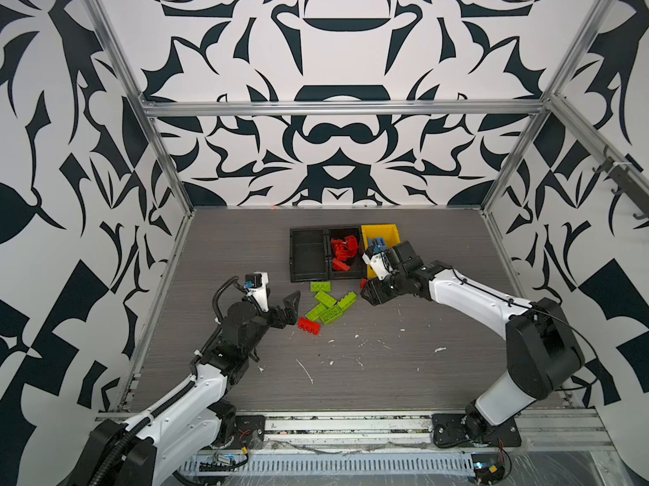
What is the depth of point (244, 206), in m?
1.28
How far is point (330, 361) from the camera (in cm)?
86.4
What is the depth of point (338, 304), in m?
0.95
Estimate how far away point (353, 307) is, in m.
0.99
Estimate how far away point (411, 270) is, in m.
0.71
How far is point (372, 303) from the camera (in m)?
0.82
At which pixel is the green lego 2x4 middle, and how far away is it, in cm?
(329, 301), 96.6 cm
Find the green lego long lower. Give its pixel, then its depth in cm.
(316, 312), 95.3 cm
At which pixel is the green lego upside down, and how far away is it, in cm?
(329, 316), 92.9 cm
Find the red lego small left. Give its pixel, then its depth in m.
(313, 328), 0.914 m
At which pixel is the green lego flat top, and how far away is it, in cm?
(315, 287), 101.4 cm
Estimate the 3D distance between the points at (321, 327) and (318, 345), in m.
0.05
